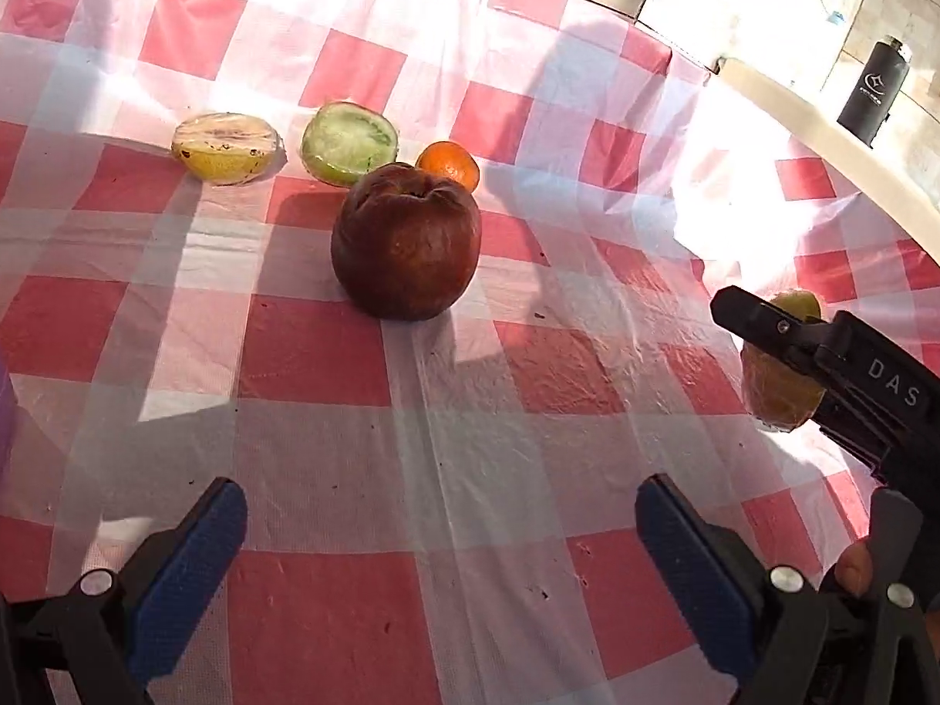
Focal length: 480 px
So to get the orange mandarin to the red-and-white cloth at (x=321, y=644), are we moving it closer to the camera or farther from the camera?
Closer
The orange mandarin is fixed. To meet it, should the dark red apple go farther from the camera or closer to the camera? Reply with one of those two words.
Farther
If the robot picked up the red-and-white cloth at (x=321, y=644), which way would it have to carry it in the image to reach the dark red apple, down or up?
Up
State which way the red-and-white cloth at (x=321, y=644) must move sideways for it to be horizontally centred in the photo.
Right
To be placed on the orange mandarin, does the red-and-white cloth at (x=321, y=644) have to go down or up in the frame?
Up
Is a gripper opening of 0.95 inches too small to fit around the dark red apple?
Yep
